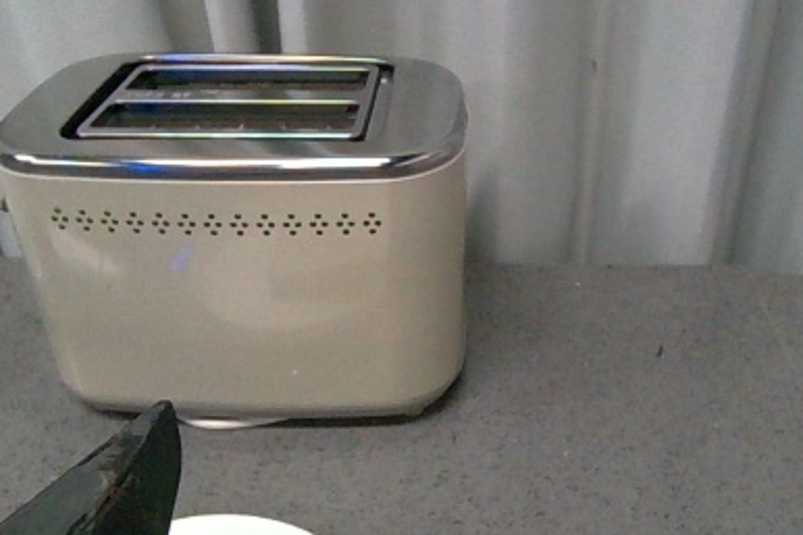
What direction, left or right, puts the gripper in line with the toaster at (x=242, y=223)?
left
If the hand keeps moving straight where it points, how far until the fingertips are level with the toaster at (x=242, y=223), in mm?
287 millimetres
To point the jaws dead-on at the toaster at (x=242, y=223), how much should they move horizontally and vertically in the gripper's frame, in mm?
106 millimetres left, then 131 millimetres down
